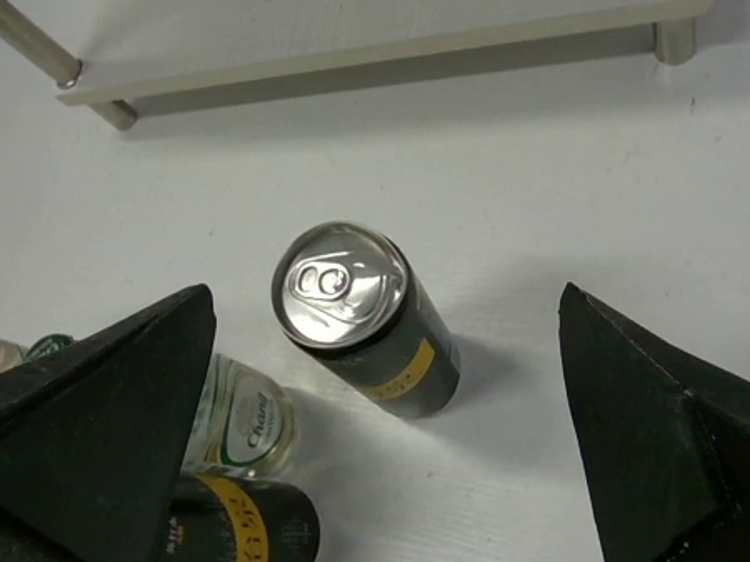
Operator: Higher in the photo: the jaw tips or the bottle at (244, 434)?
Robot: The jaw tips are higher in the photo.
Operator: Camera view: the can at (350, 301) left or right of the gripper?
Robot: My answer: left.
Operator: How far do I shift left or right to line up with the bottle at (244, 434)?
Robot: From here, 7.9 centimeters left.
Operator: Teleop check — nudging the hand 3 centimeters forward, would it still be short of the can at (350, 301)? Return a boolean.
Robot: true
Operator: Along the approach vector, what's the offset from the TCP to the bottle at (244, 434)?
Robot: About 5.1 centimeters.
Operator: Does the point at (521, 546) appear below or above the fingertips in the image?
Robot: The point at (521, 546) appears below the fingertips in the image.
